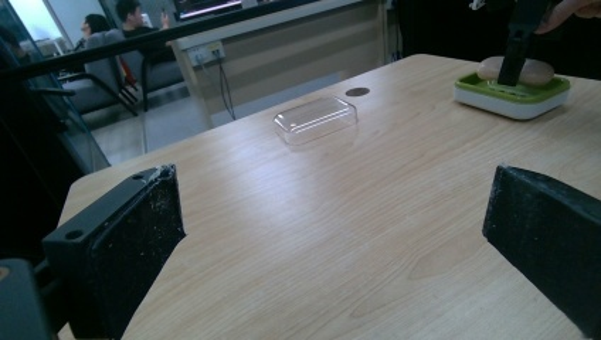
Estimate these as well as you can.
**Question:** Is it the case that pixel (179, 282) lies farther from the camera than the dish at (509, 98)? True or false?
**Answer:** false

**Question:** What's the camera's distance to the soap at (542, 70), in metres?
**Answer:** 0.41 metres.

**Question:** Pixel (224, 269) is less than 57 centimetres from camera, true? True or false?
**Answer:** true

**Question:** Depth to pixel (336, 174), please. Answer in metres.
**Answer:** Its depth is about 0.41 metres.

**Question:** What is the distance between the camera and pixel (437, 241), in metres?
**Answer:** Maybe 0.29 metres.

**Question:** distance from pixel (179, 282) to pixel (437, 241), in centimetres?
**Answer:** Roughly 26 centimetres.

